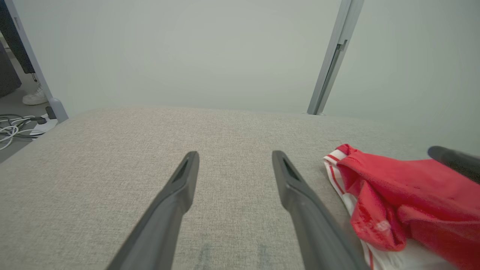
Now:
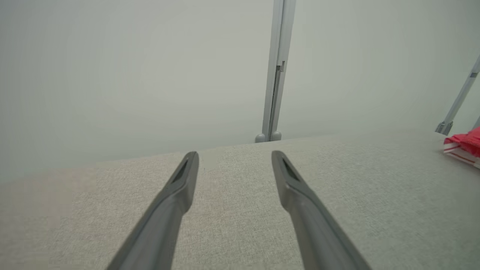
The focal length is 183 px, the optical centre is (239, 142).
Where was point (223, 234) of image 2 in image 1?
hidden
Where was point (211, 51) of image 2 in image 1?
[275, 21]
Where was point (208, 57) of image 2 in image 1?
[271, 27]
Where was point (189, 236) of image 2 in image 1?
[253, 162]
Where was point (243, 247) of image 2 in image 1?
hidden
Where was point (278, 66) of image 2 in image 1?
[339, 44]
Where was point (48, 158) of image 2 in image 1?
[118, 103]
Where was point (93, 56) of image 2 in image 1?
[169, 14]
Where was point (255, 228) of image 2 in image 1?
[308, 168]
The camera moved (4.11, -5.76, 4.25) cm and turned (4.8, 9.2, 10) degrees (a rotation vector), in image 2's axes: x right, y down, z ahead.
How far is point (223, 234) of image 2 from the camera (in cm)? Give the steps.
Match in image 1: hidden, so can't triangulate
Estimated depth ~ 20.6 cm
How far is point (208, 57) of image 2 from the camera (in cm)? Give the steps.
Match in image 1: (271, 27)
Lens distortion: small
With the camera's turn undone = (271, 27) rotated by (-4.8, -9.2, -10) degrees = (223, 47)
Disparity in x = 223 - 208 = 15 px
Pixels from centre = 223 - 239 = -16 px
Depth = (focal length * move right - pixels from centre * move ahead) / disparity = (183 * 4.11 - (-16) * 4.25) / 15 = (752.13 - (-68)) / 15 = 820.13 / 15 = 54.7 cm
